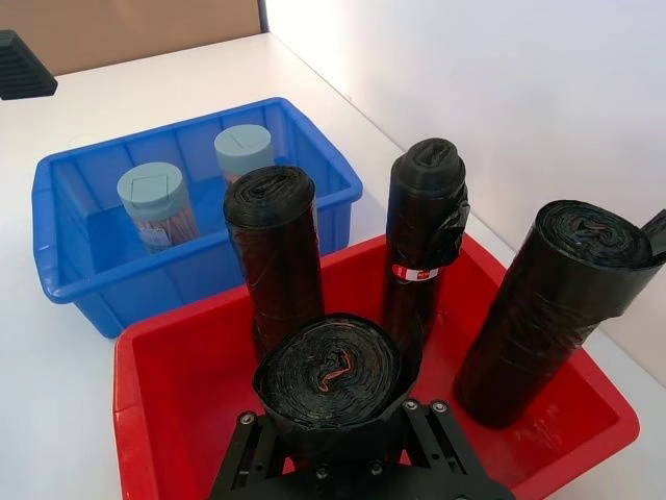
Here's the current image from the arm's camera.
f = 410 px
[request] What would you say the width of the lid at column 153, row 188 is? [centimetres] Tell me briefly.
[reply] Around 4.7 centimeters across.
